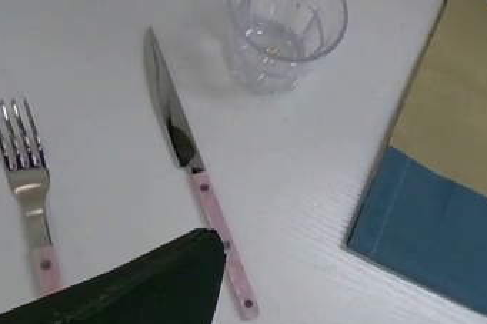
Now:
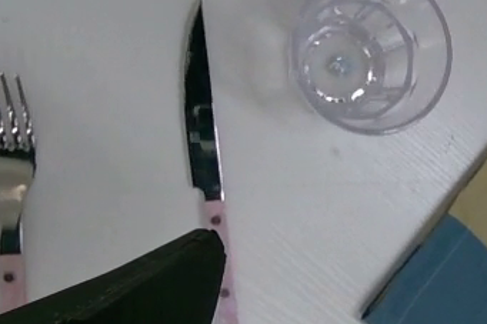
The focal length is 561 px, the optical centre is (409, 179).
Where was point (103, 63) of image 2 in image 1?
[87, 88]
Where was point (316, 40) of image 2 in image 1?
[247, 35]
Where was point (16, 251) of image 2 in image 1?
[48, 244]
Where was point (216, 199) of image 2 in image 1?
[201, 171]
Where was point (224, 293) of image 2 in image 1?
[226, 245]
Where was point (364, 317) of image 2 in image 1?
[348, 243]
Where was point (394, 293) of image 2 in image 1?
[366, 219]
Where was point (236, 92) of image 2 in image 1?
[195, 89]
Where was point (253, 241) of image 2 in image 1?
[239, 201]
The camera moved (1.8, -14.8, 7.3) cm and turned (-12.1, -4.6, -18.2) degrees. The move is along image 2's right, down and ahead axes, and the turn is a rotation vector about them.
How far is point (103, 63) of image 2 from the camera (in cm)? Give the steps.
Same point in image 1: (87, 88)
Lens distortion: small
Without the rotation = (87, 88) rotated by (12.1, 4.6, 18.2) degrees = (186, -127)
Parallax in y = -127 - 63 = -190 px
Pixels from centre = -127 - 179 = -306 px
Depth = (focal length * move down - pixels from centre * move ahead) / parallax = (561 * (-14.8) - (-306) * 7.3) / (-190) = (-8302.8 - (-2233.8)) / (-190) = -6069 / (-190) = 31.9 cm
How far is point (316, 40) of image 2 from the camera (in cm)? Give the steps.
Same point in image 1: (247, 35)
Lens distortion: small
Without the rotation = (247, 35) rotated by (12.1, 4.6, 18.2) degrees = (358, -136)
Parallax in y = -136 - 40 = -176 px
Pixels from centre = -136 - 179 = -315 px
Depth = (focal length * move down - pixels from centre * move ahead) / parallax = (561 * (-14.8) - (-315) * 7.3) / (-176) = (-8302.8 - (-2299.5)) / (-176) = -6003.3 / (-176) = 34.1 cm
